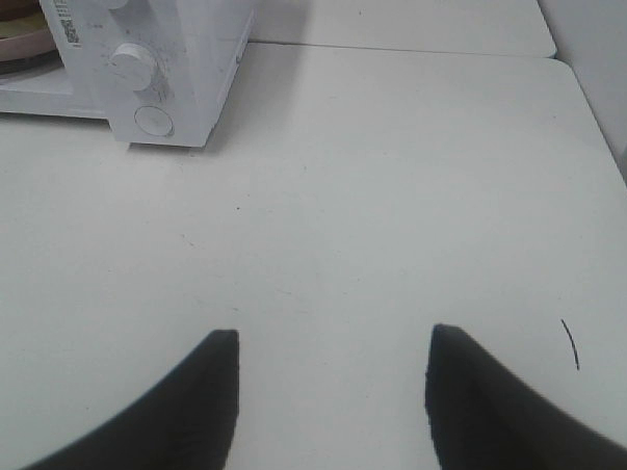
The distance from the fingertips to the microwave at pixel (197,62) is forty-two centimetres.
